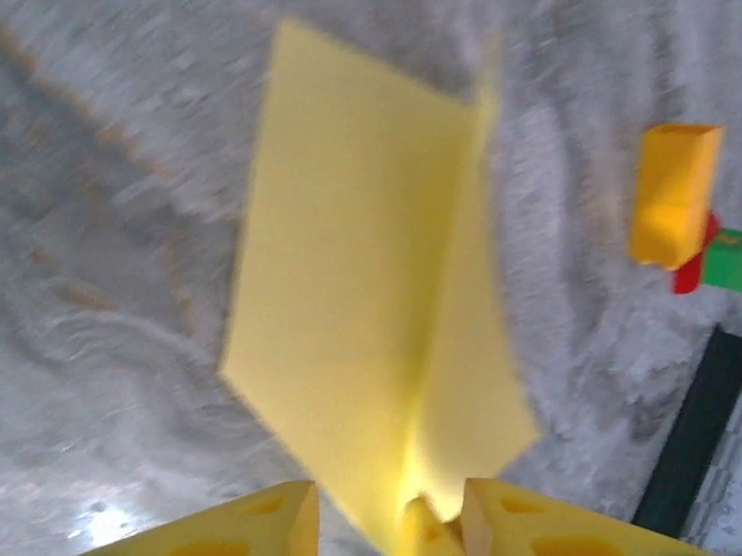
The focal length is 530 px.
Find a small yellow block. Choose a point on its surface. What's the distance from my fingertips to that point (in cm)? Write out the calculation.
Where the fingertips would meet: at (388, 508), depth ≈ 9.3 cm
Small yellow block: at (680, 152), depth ≈ 29.4 cm
Forward = object depth - fingertip depth = 29.4 - 9.3 = 20.1 cm
Right of the fingertips ≈ 16.5 cm
Down from the fingertips ≈ -12.2 cm
Straight-line distance = √(forward² + right² + down²) = √(20.1² + 16.5² + (-12.2)²) = 28.7 cm
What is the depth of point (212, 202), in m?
0.14
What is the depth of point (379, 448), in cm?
21.9
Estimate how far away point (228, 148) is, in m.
0.14
